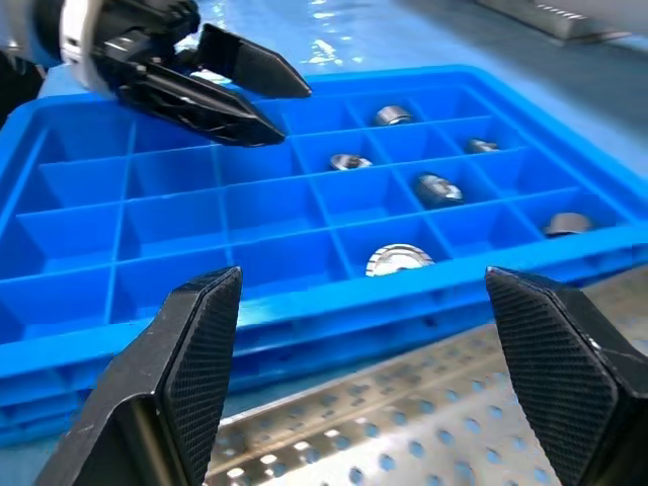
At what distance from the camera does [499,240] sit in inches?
9.27

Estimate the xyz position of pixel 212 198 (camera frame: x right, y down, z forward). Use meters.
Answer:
(-0.061, -0.026, 0.231)

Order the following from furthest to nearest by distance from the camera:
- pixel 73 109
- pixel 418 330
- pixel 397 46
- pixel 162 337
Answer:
pixel 397 46
pixel 73 109
pixel 418 330
pixel 162 337

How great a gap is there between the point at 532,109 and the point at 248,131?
21.5cm

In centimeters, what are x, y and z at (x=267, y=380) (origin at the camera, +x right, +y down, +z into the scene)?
(-2.3, 6.3, 18.3)

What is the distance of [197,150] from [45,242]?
0.102 meters

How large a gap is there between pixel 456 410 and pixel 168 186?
8.31 inches

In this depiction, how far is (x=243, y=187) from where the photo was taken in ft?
0.764

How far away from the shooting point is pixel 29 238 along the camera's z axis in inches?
8.36

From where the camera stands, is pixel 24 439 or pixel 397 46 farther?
pixel 397 46

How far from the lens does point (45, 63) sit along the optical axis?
203 mm

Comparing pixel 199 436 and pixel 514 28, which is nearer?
pixel 199 436

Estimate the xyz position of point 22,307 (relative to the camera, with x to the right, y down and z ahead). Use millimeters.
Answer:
(-140, 30, 187)

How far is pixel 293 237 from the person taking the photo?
0.207 meters

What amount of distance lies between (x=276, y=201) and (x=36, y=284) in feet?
0.424

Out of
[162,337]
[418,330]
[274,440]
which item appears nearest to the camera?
[162,337]

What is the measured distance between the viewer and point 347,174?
244mm

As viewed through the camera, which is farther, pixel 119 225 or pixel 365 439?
pixel 119 225

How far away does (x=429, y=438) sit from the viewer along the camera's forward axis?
6.75 inches

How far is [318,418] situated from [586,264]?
144mm

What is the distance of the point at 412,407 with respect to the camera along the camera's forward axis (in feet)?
0.577

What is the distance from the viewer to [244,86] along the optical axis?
0.243 m

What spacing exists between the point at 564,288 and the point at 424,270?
3.34 inches
